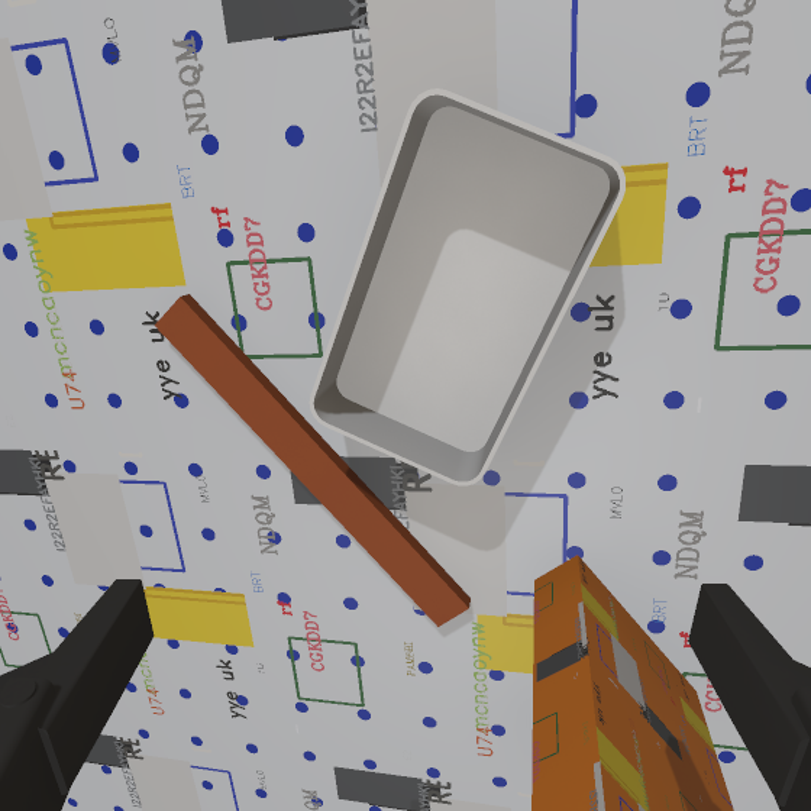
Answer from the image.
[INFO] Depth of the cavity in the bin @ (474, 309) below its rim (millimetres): 26 millimetres
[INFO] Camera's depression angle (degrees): 67°
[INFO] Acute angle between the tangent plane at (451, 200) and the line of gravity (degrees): 90°
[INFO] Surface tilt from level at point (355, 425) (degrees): 90°
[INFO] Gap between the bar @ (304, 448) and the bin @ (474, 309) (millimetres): 19 millimetres
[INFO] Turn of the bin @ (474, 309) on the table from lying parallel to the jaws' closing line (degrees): 68°
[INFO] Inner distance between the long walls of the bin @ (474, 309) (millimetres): 63 millimetres
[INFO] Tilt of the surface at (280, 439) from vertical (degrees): 90°
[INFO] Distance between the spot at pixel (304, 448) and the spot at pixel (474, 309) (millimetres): 87 millimetres
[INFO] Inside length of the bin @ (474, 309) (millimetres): 110 millimetres
